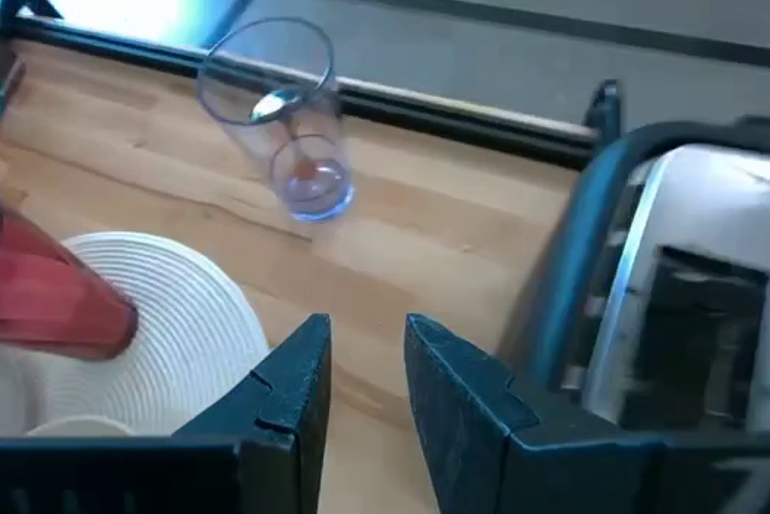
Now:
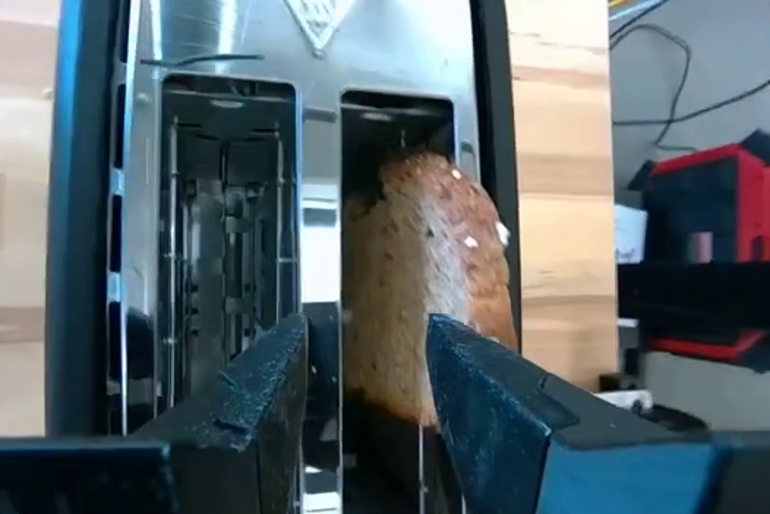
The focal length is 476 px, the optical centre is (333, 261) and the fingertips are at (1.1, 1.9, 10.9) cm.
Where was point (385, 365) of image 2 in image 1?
out of view
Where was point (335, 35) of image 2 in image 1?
out of view
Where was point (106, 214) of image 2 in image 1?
[574, 327]
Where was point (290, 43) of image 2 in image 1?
out of view
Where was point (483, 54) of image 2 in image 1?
out of view
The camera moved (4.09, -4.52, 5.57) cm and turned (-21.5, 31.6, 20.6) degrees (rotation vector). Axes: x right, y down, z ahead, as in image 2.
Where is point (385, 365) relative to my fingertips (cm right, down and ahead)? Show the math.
Same point in image 1: out of view, so can't triangulate
Depth by eye ~ 14.5 cm
Right of the camera = (x - centre x) * depth / focal length = (385 - 333) * 14.5 / 476 = 1.6 cm
Down from the camera = (y - centre y) * depth / focal length = (365 - 261) * 14.5 / 476 = 3.2 cm
From the fingertips = (right, down, depth) - fingertips = (1.6, 3.2, 14.5) - (1.1, 1.9, 10.9) = (0.5, 1.3, 3.6) cm
Between the fingers? no
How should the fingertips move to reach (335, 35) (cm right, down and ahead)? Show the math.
Same point in image 1: out of view, so can't triangulate
Depth by eye ~ 12.6 cm
Right of the camera = (x - centre x) * depth / focal length = (335 - 333) * 12.6 / 476 = 0.1 cm
Down from the camera = (y - centre y) * depth / focal length = (35 - 261) * 12.6 / 476 = -6.0 cm
From the fingertips = (right, down, depth) - fingertips = (0.1, -6.0, 12.6) - (1.1, 1.9, 10.9) = (-1.0, -7.9, 1.7) cm
Between the fingers? no
